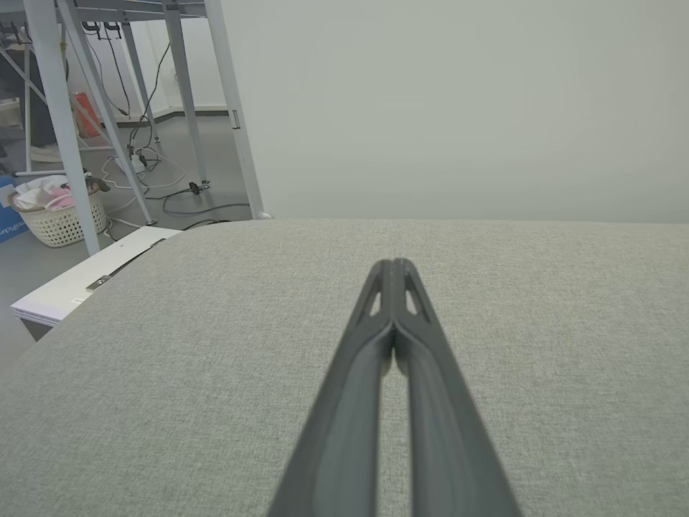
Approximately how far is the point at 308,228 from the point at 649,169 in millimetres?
595

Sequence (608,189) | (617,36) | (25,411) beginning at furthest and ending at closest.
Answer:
(608,189) > (617,36) > (25,411)

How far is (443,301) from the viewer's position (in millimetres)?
301

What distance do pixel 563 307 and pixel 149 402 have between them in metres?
0.325

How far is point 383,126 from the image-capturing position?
2.023 ft

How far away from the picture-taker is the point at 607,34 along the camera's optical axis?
1.514ft

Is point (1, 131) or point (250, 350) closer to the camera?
point (250, 350)

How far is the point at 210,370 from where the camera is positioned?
273 mm

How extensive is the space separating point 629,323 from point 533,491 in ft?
0.547

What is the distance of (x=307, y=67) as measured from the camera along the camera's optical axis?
592mm

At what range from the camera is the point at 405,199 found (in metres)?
0.686

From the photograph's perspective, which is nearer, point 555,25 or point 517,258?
point 517,258

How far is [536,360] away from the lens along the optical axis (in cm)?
24.0

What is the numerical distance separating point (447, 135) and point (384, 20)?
20.9 cm

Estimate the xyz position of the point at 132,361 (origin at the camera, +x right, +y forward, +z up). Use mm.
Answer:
(-166, 291, -81)

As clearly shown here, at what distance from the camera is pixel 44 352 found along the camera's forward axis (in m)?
0.322

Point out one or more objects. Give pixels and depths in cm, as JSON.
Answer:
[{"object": "laundry basket", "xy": [62, 215], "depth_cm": 120.6}]

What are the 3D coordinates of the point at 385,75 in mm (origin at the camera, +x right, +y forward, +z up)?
(69, 569, 306)
